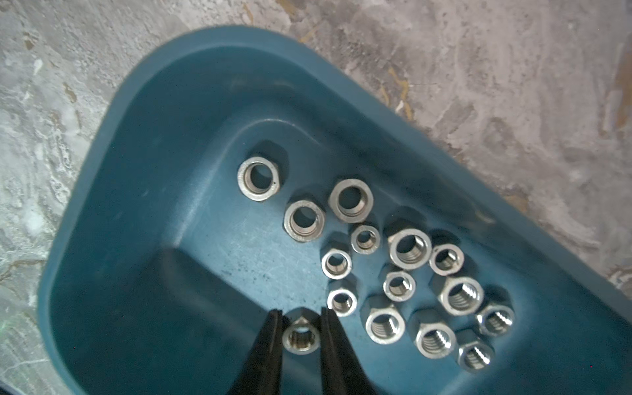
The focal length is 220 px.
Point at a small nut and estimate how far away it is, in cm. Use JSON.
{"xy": [475, 354], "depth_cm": 14.4}
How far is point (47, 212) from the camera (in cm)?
15.1
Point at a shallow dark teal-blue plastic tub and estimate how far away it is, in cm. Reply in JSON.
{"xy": [174, 259], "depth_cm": 14.2}
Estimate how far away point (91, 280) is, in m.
0.09
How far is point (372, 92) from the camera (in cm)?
12.4
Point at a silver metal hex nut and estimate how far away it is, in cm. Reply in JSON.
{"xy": [301, 335], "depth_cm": 8.5}
